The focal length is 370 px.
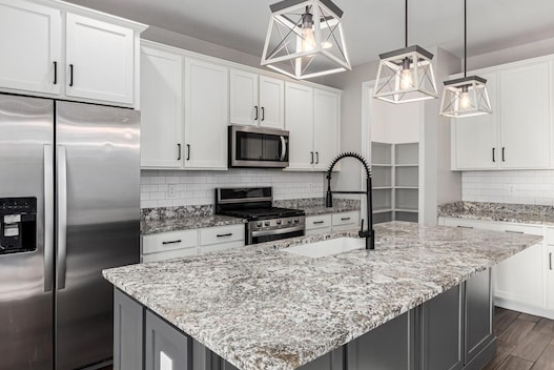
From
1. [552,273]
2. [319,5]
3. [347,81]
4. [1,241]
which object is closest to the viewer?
[319,5]

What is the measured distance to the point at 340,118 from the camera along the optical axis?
190 inches

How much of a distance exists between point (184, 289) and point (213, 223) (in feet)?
6.35

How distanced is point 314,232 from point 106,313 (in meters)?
2.19

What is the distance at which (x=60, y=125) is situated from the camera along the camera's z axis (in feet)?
7.61

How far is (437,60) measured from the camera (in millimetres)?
3880

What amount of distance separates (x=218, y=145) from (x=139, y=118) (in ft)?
3.40

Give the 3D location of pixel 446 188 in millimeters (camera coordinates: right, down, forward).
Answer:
(1896, 40, 4071)

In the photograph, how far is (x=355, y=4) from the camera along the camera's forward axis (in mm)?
2966

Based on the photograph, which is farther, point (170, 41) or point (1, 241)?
point (170, 41)

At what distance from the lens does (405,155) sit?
5795 millimetres

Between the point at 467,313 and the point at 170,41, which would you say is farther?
the point at 170,41

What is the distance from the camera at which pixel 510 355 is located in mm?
2638

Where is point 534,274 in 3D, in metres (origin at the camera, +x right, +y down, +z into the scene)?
(2.40, 0.84, 3.37)

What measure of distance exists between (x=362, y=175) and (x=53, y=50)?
3.43 meters

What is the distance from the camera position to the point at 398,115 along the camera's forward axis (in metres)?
5.82

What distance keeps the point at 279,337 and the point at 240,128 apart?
292cm

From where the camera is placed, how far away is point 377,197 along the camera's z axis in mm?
5595

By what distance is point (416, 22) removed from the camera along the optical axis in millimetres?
3292

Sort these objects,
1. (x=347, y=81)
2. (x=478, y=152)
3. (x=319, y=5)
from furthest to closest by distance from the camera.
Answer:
1. (x=347, y=81)
2. (x=478, y=152)
3. (x=319, y=5)

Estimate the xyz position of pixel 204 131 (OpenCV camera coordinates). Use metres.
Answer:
(-0.68, -0.50, 3.48)

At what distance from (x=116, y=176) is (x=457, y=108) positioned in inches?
90.0
